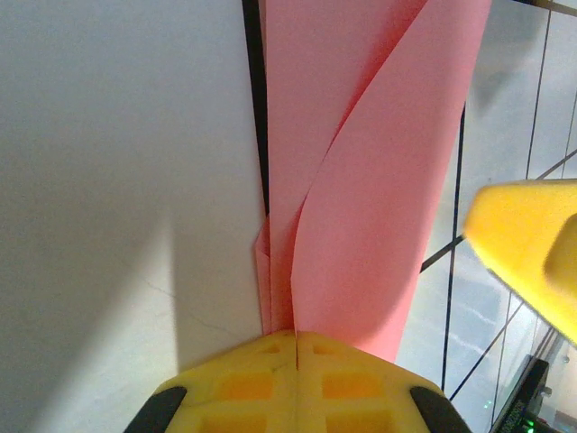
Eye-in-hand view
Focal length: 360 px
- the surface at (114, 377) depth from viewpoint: 6.4 centimeters
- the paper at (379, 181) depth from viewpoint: 10.4 centimeters
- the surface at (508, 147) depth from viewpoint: 18.5 centimeters
